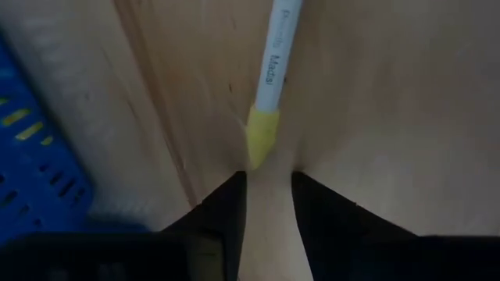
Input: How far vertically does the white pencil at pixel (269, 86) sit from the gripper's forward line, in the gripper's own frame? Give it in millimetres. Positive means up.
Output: 45
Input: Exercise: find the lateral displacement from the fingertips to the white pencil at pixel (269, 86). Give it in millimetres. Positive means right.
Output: -5
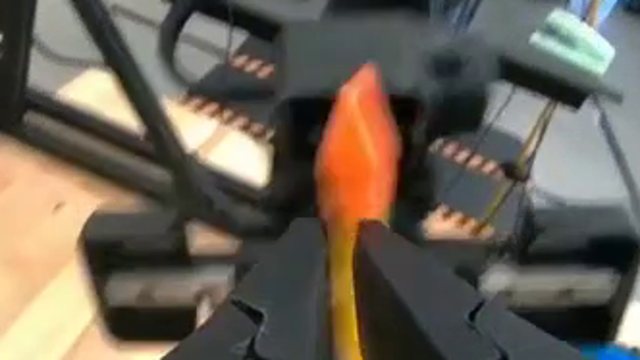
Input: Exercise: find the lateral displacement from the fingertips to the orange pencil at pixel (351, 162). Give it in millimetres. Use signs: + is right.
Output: 5
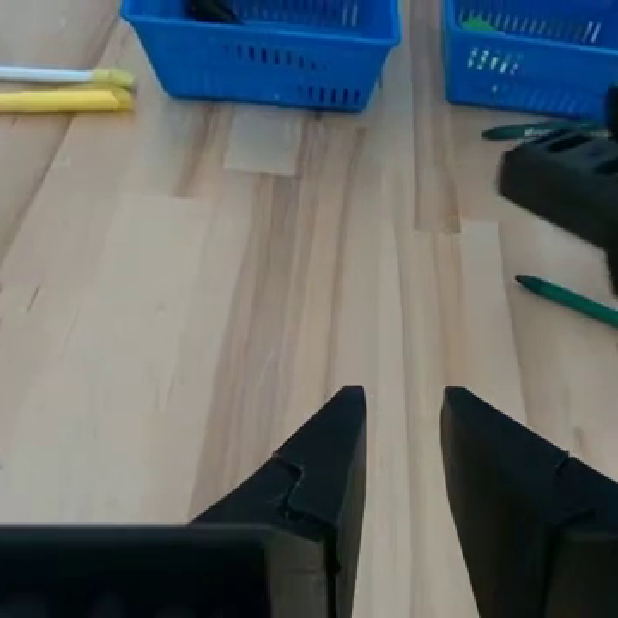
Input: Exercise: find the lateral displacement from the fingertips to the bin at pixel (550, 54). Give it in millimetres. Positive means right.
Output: 106
